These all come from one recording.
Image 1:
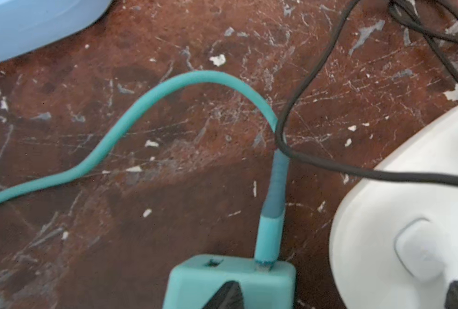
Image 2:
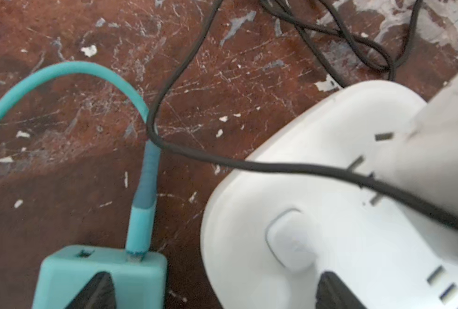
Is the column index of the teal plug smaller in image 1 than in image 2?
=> no
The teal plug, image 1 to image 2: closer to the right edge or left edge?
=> left edge
